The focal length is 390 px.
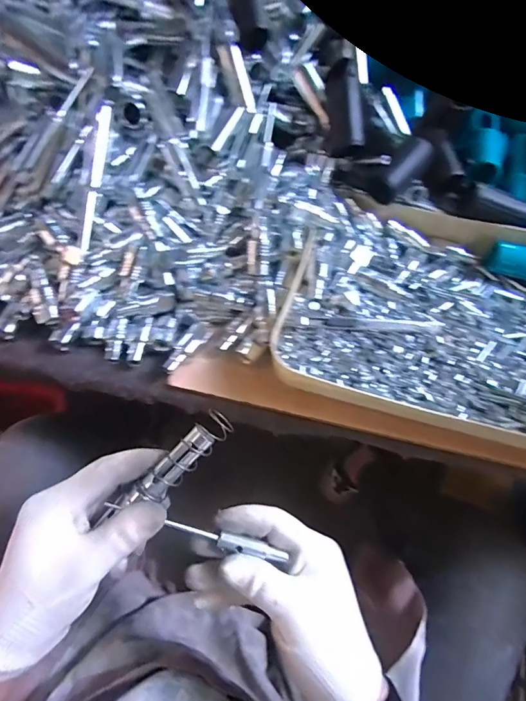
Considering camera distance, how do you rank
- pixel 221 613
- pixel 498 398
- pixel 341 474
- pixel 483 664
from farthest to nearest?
1. pixel 341 474
2. pixel 221 613
3. pixel 483 664
4. pixel 498 398

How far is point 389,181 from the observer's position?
372 mm

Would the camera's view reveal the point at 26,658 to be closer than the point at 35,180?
Yes

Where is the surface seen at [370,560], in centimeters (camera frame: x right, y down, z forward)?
(13.5, 26.2, 49.0)

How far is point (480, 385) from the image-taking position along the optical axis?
1.048 ft

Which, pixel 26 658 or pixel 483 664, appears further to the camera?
pixel 483 664

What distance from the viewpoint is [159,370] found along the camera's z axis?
1.194 feet

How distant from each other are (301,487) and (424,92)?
69.5 centimetres

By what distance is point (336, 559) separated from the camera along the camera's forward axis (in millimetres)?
281

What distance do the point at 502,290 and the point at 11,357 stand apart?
0.494 metres

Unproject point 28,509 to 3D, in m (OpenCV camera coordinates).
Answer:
(-0.152, 0.102, 0.253)

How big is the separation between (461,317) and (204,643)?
16.93 inches

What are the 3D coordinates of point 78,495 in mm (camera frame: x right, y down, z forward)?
(-121, 95, 257)

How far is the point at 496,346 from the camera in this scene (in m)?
0.342

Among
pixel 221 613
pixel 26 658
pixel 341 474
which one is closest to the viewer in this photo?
pixel 26 658

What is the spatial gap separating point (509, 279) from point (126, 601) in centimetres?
53.9

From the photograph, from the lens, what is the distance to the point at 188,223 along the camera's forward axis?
0.379 m

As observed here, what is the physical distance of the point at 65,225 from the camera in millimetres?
382

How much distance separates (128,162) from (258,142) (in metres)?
0.127

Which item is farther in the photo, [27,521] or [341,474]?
[341,474]

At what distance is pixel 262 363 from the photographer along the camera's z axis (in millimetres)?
355

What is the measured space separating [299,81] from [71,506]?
0.434m

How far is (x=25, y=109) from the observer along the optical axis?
397 millimetres
